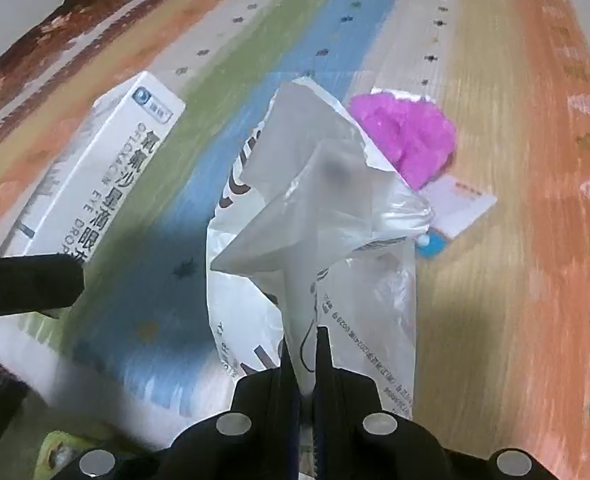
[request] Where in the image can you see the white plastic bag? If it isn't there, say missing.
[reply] (320, 227)
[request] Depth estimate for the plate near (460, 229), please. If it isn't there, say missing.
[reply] missing
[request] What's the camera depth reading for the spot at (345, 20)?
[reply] 23.3 inches
